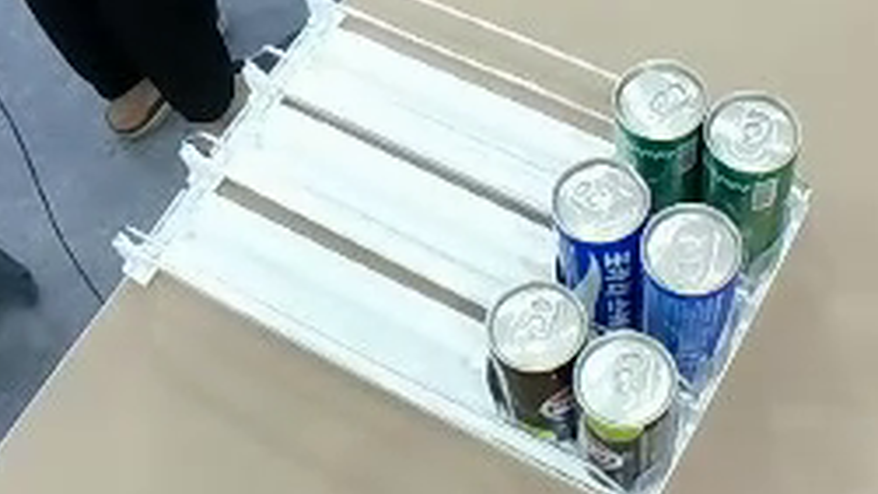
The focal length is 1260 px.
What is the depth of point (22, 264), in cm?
190.3
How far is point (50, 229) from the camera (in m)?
1.93
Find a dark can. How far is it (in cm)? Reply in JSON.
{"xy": [536, 327], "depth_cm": 63.7}
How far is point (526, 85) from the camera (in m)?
0.85
